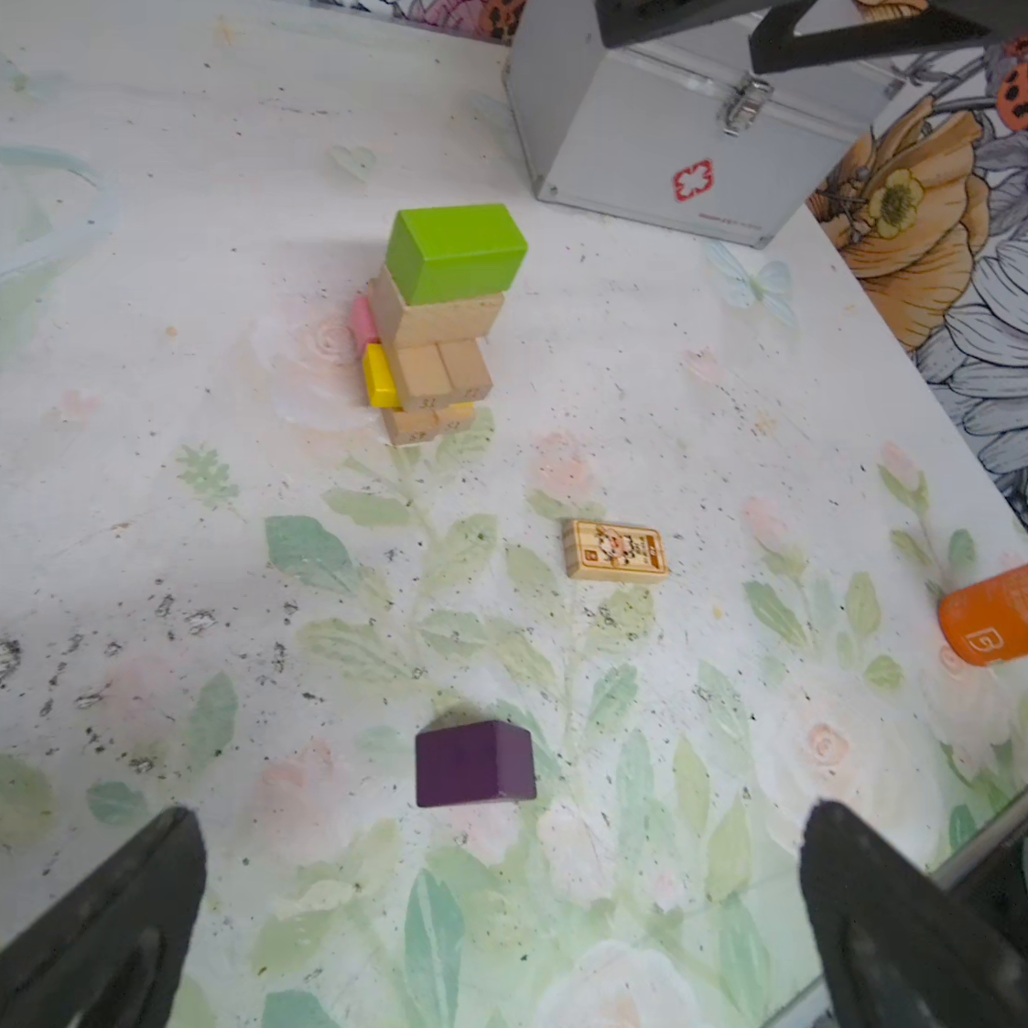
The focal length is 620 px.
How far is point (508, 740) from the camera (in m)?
0.278
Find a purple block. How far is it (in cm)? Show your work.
Position in the image: (477, 762)
Edges: (417, 767), (533, 758)
Apparent span = sqrt((533 - 417)**2 + (767 - 758)**2) = 116 px
Real span ~ 5.3 cm
Depth = focal length * real span / apparent span = 620 * 5.3 / 116 = 28.3 cm
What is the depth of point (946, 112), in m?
0.632
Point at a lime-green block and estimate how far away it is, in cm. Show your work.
Position in the image: (459, 251)
Edges: (385, 259), (527, 250)
Apparent span = sqrt((527 - 385)**2 + (259 - 250)**2) = 142 px
Real span ~ 6.9 cm
Depth = focal length * real span / apparent span = 620 * 6.9 / 142 = 30.1 cm
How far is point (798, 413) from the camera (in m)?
0.508
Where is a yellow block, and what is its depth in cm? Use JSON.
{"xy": [379, 384], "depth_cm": 32.9}
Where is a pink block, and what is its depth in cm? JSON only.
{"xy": [361, 323], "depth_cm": 34.5}
